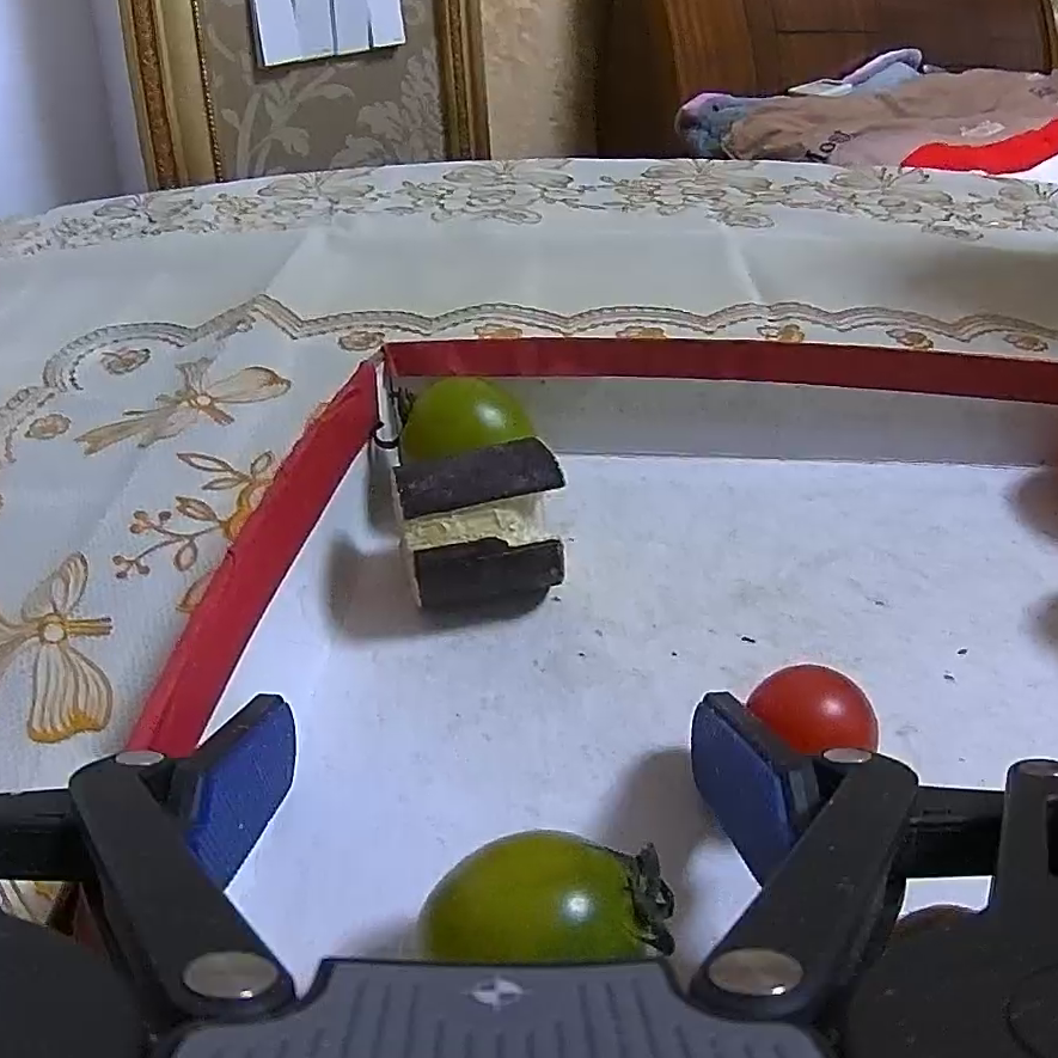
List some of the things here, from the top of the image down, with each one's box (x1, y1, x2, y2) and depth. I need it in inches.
green tomato: [400, 377, 534, 460]; 8.6 in
red cherry tomato: [746, 663, 879, 754]; 5.2 in
green tomato: [418, 831, 673, 964]; 4.4 in

